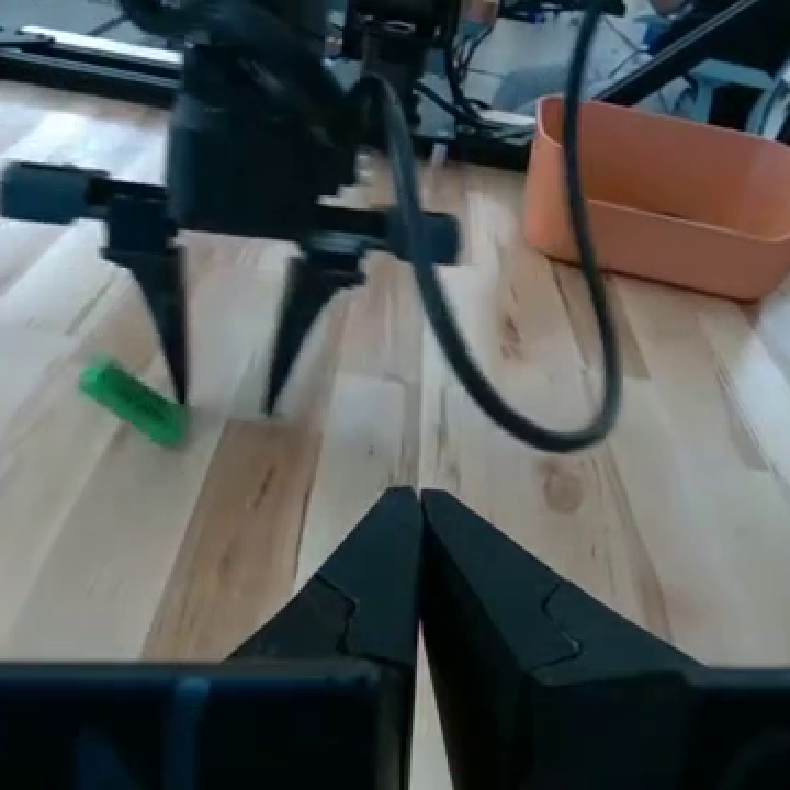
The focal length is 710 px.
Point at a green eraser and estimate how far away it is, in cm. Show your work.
Pixel: (113, 387)
Endpoints: (84, 368), (185, 434)
Apparent span = √((185 − 84)² + (434 − 368)²) = 121 px
Physical span ≈ 5.1 cm
Depth = focal length × physical span / apparent span = 710 × 5.1 / 121 = 29.9 cm
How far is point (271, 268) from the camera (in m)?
0.429
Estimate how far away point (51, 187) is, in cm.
27.5
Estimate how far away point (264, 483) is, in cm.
29.0
